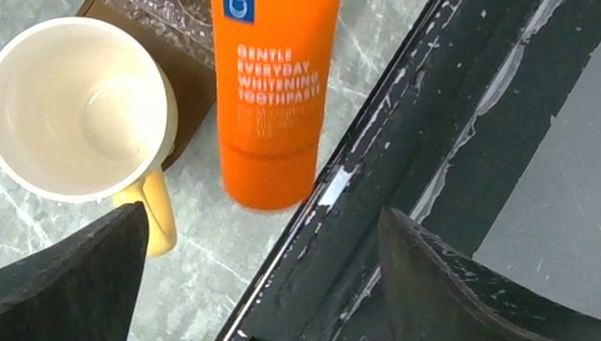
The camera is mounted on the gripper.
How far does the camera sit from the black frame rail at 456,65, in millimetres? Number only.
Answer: 389
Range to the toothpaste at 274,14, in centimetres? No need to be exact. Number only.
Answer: 12
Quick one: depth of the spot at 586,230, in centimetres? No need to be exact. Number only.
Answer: 41
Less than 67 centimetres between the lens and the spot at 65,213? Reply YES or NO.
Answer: YES
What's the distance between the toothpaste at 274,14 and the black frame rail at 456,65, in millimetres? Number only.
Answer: 300
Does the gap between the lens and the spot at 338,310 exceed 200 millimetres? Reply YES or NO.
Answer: YES
